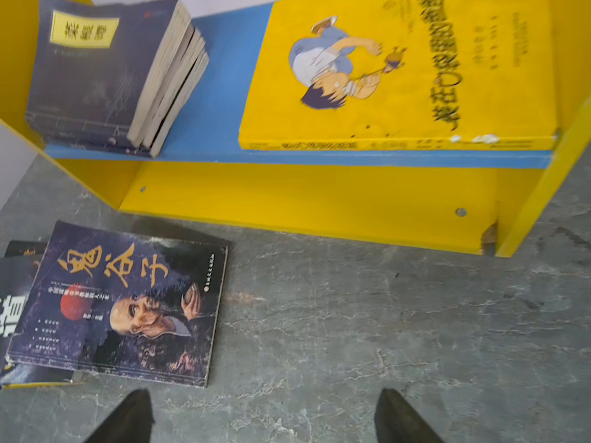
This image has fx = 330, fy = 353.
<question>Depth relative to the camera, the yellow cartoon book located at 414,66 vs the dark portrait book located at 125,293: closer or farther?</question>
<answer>closer</answer>
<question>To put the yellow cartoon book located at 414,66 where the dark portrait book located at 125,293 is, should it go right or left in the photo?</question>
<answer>left</answer>
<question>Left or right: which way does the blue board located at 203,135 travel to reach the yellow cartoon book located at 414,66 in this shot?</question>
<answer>right</answer>
